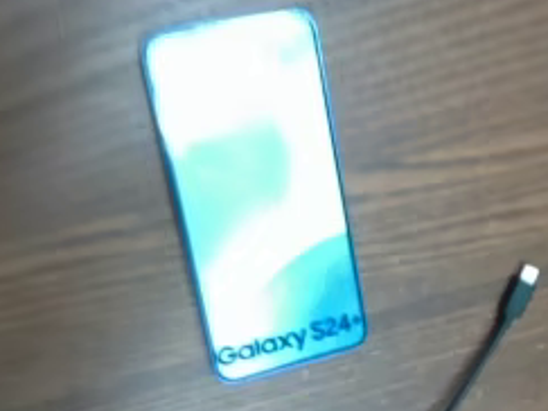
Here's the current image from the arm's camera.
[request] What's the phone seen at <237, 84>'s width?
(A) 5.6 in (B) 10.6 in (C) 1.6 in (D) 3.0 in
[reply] D
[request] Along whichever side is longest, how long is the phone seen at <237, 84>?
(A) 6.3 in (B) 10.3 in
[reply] A
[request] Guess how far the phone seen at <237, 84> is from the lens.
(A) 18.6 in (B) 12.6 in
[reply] B
